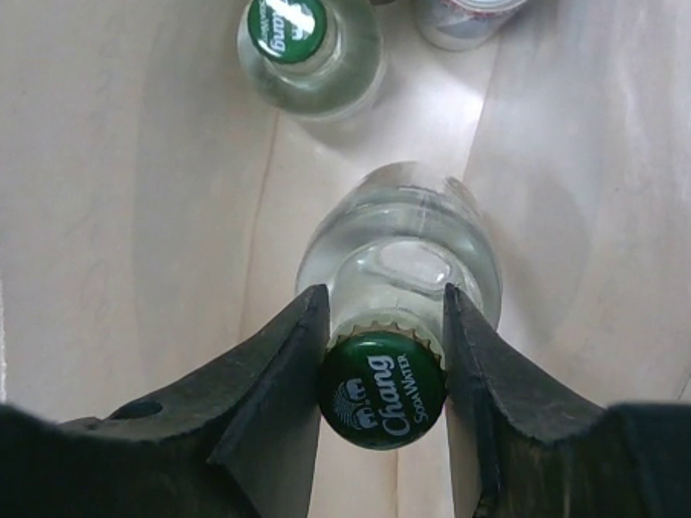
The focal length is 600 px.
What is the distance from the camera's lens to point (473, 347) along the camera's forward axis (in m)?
0.104

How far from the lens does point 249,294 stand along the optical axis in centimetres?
39.6

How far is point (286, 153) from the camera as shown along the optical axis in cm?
37.6

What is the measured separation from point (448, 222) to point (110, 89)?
11.5 cm

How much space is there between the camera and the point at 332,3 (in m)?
0.228

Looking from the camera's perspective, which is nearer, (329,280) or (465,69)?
(329,280)

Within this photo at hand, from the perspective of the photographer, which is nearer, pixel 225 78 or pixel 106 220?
pixel 106 220

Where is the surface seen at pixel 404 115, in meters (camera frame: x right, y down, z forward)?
(0.036, -0.088, 0.364)

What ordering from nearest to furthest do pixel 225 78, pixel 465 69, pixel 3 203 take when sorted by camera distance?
pixel 3 203, pixel 225 78, pixel 465 69

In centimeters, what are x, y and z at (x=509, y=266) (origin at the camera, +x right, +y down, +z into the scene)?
(8.1, 0.4, 29.1)

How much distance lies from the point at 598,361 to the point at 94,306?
168 mm

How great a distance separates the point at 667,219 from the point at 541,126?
0.128 m

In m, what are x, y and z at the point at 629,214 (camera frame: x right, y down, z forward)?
(0.095, -0.015, 0.193)

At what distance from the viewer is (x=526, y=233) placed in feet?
0.924

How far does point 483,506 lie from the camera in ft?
0.100

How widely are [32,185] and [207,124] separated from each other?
11.9 cm

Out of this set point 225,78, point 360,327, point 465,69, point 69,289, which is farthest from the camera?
point 465,69

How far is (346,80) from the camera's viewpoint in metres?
0.244

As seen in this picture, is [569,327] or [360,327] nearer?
[360,327]

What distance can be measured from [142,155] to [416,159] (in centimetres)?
18.8

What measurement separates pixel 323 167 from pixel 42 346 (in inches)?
8.95

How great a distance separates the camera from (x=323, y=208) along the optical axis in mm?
383

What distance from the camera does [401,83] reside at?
36.0cm
